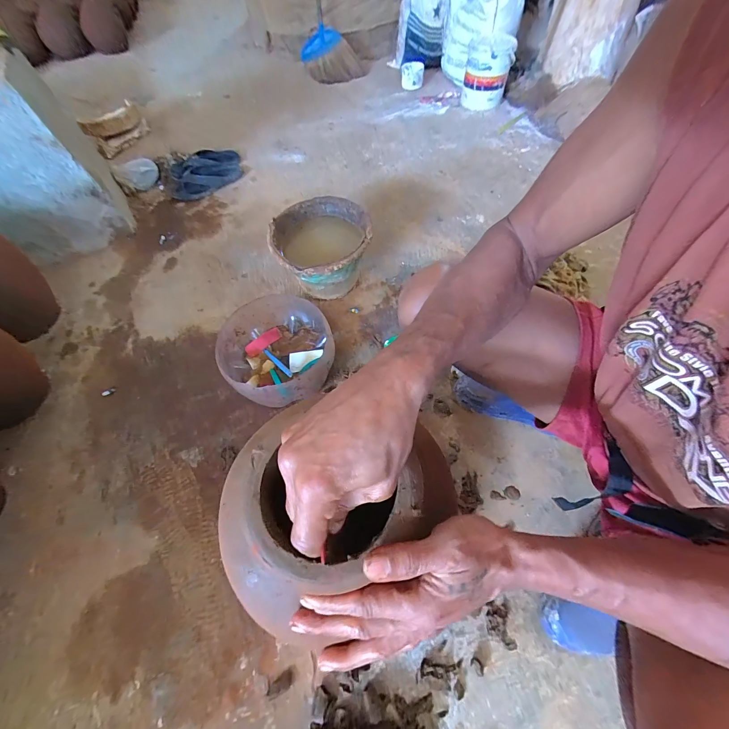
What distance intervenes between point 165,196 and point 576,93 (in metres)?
1.50

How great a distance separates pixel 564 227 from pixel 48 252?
1308 millimetres

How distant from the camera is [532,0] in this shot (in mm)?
1126

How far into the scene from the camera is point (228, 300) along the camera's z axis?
2.896ft

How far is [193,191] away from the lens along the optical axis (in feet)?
3.63

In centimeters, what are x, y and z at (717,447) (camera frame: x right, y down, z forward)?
(22.2, 5.2, 19.7)

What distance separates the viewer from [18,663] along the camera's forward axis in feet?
1.68

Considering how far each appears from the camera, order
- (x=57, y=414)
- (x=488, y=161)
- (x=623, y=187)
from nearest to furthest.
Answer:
(x=623, y=187) → (x=57, y=414) → (x=488, y=161)

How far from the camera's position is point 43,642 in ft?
1.72

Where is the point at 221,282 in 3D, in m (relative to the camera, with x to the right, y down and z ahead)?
(-0.417, -0.238, 0.915)

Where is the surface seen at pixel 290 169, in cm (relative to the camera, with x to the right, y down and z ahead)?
(-27.7, -73.3, 118.1)

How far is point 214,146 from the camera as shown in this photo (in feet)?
6.00

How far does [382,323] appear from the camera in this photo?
806 millimetres

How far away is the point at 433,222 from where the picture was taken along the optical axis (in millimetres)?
967

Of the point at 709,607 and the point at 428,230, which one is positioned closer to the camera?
the point at 709,607

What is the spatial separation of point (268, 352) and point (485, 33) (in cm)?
136.6

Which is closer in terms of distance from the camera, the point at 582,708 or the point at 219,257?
the point at 582,708

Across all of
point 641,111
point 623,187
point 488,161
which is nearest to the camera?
point 641,111

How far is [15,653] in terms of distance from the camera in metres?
0.52

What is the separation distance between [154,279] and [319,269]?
579 mm

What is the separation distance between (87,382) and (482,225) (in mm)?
1162

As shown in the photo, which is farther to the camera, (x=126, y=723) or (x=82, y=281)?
(x=82, y=281)

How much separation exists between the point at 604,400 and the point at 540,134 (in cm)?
127.5
